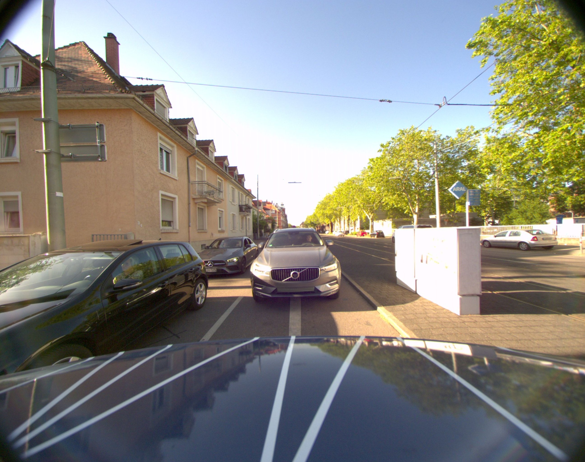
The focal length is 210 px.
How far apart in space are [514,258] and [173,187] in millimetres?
18545

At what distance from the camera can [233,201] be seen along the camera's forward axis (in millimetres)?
24650

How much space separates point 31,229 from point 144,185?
508 cm

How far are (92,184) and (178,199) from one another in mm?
4044

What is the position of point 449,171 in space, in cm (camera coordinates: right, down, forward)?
(1929, -764, 2547)

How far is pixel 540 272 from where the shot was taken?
22.0ft

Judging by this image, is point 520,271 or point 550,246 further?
point 550,246

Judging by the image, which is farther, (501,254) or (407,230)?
(407,230)

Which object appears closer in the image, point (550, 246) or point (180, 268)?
point (180, 268)

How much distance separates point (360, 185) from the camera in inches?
1775

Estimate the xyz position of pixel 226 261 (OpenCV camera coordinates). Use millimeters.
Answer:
(-2338, 995, 7172)

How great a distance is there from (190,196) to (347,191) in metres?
36.4

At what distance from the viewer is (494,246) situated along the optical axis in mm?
15878

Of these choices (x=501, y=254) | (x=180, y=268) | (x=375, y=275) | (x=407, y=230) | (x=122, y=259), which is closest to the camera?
(x=122, y=259)

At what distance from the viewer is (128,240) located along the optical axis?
9002mm

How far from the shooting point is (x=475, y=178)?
2391 centimetres

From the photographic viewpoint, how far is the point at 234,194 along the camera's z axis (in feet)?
82.2

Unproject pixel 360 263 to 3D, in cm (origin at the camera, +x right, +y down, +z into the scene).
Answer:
(301, 138, 933)

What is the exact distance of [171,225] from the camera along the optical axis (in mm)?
12520

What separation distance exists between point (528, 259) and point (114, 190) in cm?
1938

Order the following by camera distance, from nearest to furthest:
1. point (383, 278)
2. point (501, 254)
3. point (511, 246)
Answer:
point (383, 278) → point (501, 254) → point (511, 246)

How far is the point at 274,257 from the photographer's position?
15.3ft

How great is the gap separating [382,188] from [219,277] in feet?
94.9
